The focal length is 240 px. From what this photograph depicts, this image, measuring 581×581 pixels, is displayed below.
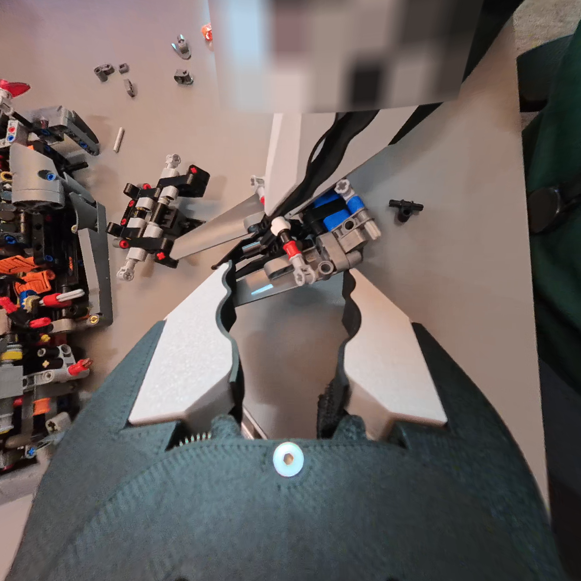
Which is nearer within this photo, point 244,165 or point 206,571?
point 206,571

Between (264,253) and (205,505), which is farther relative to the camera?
(264,253)

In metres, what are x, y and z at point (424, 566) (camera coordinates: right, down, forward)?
(0.020, 0.042, 0.037)

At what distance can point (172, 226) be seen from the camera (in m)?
0.177

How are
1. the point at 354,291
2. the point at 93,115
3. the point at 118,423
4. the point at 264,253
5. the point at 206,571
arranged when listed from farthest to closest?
the point at 93,115 → the point at 264,253 → the point at 354,291 → the point at 118,423 → the point at 206,571

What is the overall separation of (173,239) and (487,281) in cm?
22.7

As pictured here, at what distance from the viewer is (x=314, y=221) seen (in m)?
0.134

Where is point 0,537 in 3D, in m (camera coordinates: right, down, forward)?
(-0.180, 0.153, 0.152)

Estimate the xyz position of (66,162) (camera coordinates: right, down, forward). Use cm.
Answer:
(-19.0, -10.9, 20.7)

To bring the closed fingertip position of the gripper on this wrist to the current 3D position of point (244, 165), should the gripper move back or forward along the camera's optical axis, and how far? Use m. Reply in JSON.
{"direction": "forward", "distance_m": 0.050}

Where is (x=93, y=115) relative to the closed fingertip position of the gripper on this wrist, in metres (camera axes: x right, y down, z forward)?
(-0.183, -0.148, 0.075)

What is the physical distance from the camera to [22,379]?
135 mm

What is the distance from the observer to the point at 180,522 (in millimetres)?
41

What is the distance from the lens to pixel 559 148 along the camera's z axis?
16.8cm

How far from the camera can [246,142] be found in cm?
20.7

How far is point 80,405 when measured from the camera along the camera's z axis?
0.546 ft

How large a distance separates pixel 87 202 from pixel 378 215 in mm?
223

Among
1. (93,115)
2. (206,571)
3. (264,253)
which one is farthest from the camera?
(93,115)

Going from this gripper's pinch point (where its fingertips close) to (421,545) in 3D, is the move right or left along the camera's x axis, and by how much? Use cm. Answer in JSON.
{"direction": "right", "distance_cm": 2.1}

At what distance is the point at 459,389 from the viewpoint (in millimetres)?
67

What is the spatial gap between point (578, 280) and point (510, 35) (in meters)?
0.221

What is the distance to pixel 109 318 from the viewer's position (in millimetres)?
176

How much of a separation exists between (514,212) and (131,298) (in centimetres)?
28.7

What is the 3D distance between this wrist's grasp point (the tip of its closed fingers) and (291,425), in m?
0.101

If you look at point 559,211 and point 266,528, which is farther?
point 559,211

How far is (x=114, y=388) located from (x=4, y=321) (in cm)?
14.0

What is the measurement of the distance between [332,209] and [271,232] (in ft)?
0.119
